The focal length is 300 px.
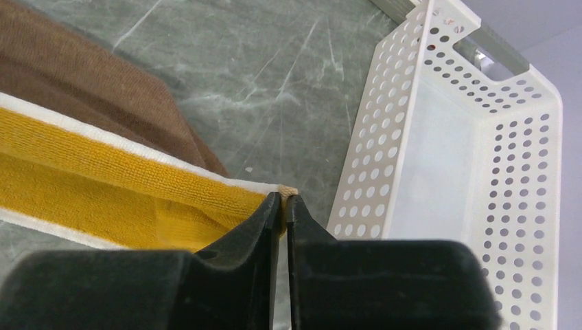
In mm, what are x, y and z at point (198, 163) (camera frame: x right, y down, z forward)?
(-70, 0, 213)

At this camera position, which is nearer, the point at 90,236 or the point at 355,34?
the point at 90,236

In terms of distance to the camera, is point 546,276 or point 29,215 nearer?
point 29,215

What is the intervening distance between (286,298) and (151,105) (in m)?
0.178

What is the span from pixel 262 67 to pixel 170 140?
0.340ft

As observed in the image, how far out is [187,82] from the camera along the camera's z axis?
0.229 meters

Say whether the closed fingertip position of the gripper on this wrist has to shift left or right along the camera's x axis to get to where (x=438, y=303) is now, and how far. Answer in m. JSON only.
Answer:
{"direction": "right", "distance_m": 0.020}

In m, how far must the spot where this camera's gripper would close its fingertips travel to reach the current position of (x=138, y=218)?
0.103

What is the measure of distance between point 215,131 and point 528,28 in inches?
16.53

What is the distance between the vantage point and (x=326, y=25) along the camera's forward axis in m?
0.300

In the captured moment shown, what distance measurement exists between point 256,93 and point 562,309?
1.170 ft

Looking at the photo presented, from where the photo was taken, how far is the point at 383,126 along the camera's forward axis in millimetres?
242

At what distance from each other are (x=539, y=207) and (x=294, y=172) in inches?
9.96

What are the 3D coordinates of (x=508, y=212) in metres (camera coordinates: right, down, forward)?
(0.231, 0.053, 0.322)

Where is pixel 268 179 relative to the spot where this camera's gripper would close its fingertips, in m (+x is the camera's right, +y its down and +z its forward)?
(-0.018, -0.005, 0.098)

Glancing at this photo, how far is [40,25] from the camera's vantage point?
0.185 m

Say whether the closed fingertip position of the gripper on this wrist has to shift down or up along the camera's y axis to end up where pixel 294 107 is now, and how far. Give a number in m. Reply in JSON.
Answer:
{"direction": "up", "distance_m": 0.069}

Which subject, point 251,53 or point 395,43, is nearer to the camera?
point 251,53

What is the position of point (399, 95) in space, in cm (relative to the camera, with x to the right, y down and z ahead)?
(8.2, -5.4, 23.6)

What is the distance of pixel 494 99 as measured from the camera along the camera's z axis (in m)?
0.351

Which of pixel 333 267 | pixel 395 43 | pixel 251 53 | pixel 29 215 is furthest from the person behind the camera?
pixel 395 43

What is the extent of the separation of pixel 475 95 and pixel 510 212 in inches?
5.51

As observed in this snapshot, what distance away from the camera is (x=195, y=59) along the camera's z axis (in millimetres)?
235

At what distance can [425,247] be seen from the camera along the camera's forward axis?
0.034 metres

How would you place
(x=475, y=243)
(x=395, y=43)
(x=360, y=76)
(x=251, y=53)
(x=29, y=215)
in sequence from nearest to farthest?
1. (x=29, y=215)
2. (x=251, y=53)
3. (x=395, y=43)
4. (x=360, y=76)
5. (x=475, y=243)

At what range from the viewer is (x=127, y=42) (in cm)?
21.5

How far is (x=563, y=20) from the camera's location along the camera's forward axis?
35.9 cm
